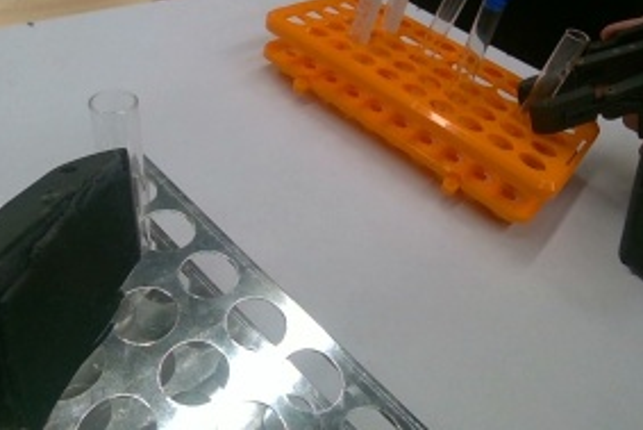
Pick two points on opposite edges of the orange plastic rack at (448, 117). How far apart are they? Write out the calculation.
Physical size ≈ 24.0 cm
Edges: (280, 9), (562, 184)
Size in pixels = √((562 - 280)² + (184 - 9)²) = 332 px
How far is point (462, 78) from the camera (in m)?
0.358
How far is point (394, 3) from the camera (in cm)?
39.3
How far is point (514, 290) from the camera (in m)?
0.286
